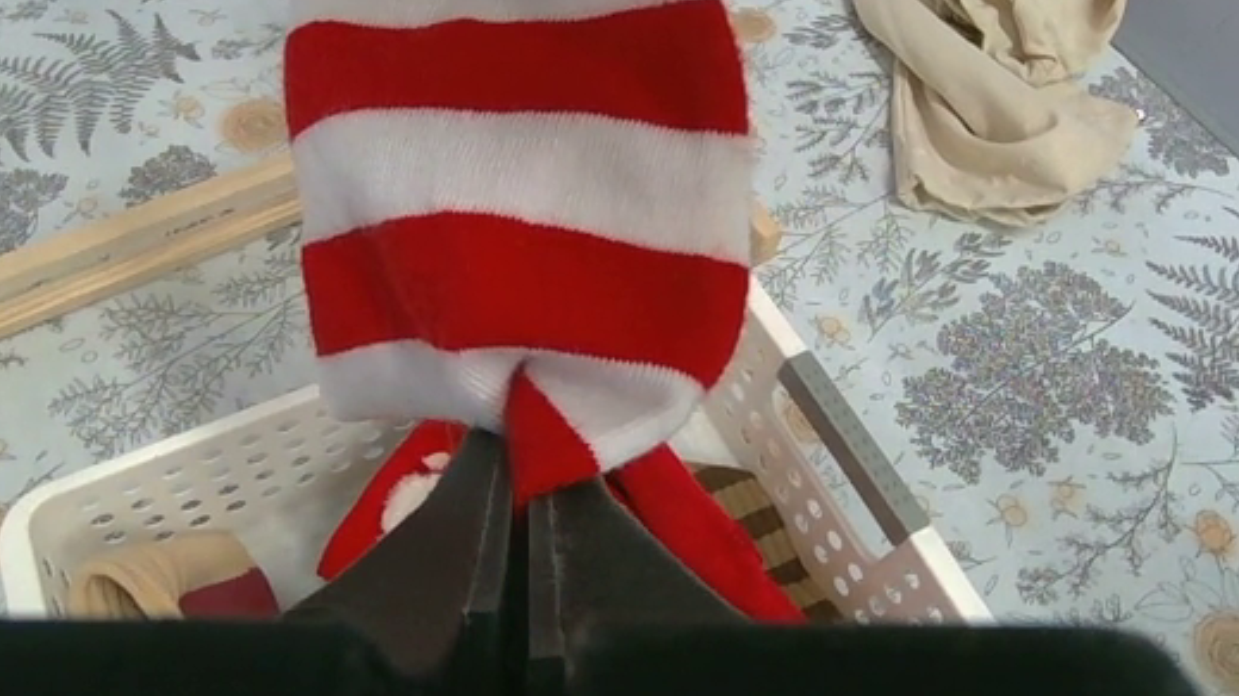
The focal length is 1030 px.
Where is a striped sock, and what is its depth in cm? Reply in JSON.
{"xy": [518, 77], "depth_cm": 12.7}
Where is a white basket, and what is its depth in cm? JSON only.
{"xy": [863, 482], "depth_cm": 37.8}
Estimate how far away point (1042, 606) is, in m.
0.44
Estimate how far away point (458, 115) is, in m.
0.13
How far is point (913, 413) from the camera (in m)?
0.49
